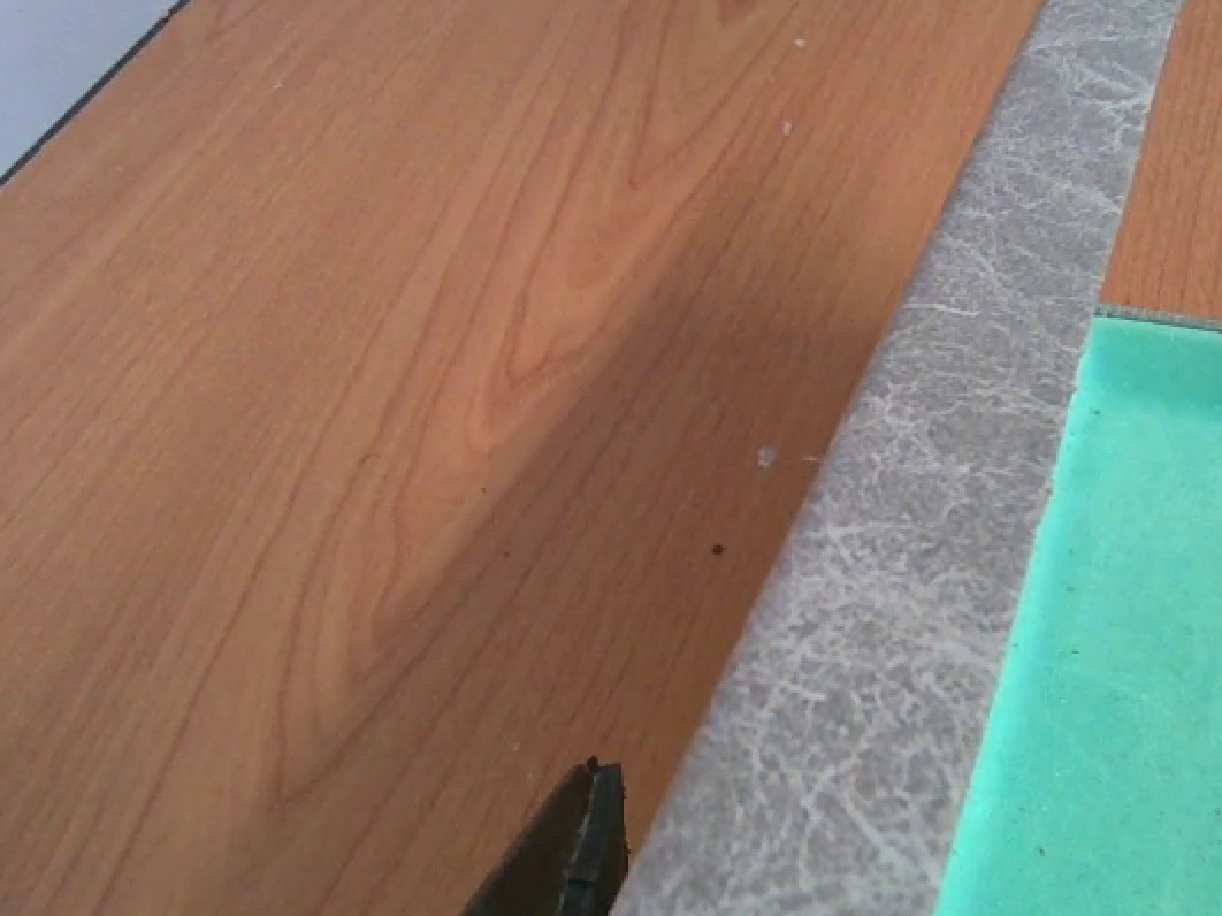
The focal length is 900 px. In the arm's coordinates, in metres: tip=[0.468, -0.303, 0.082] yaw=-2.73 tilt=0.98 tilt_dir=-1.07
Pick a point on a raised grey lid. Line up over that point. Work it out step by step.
Raised grey lid: at (956, 535)
Going straight down, the gripper lands at: (737, 898)
Offset right in the picture ≈ 0.026 m
Offset up in the picture ≈ 0.013 m
Picture right, in the arm's axes = (cos(yaw), sin(yaw)) = (cos(-2.73), sin(-2.73)) = (-0.916, -0.400)
Picture up, in the arm's axes = (-sin(yaw), cos(yaw)) = (0.400, -0.916)
Move = offset right × picture right + offset up × picture up = 0.026 × (-0.916, -0.400) + 0.013 × (0.400, -0.916) = (-0.019, -0.022) m
Target = tip + move = (0.468, -0.303) + (-0.019, -0.022) = (0.449, -0.325) m
Length of the move = √((-0.019)² + (-0.022)²) = 0.029 m
Lined up before moving (within 0.02 m)? 0.029 ≥ 0.02, so no
